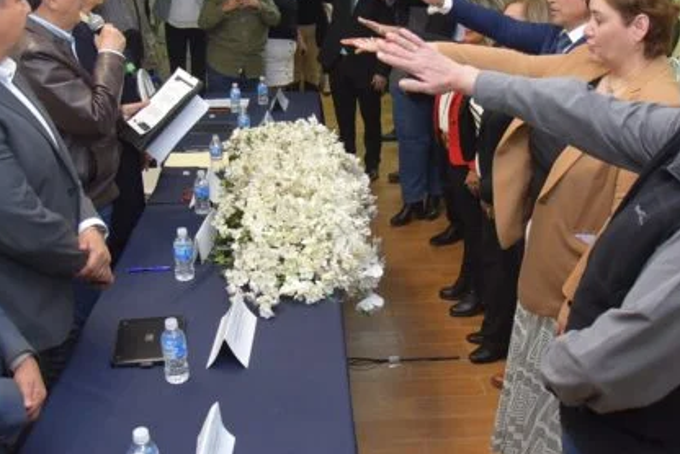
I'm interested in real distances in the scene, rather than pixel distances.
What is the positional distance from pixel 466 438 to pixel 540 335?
77 cm

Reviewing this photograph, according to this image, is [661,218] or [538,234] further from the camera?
[538,234]

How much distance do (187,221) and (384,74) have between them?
2.71m

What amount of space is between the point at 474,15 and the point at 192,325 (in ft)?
5.06

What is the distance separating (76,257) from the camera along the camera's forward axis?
212cm

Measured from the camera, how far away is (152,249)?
2631mm

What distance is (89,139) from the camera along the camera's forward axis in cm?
267

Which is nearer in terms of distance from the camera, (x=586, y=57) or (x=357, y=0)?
(x=586, y=57)

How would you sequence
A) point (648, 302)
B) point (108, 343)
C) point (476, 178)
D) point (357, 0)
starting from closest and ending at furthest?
point (648, 302), point (108, 343), point (476, 178), point (357, 0)

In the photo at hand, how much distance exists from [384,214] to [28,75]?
2.93m

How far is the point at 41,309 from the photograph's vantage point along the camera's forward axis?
7.06 ft

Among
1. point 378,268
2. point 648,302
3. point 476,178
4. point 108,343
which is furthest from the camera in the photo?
point 476,178

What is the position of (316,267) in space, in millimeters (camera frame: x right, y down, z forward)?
(-65, 112, 2212)

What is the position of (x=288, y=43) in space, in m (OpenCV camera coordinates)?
(-0.37, -1.32, 5.57)

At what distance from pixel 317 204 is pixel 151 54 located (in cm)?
455

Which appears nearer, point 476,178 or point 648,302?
point 648,302

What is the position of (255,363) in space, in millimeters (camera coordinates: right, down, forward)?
(-202, 330, 1915)

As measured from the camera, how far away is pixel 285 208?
2329 mm

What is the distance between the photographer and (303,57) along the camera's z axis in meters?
7.78

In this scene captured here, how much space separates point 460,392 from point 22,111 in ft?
6.53

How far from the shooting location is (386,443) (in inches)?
113

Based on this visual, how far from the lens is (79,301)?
2.63 metres

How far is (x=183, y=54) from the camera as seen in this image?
269 inches
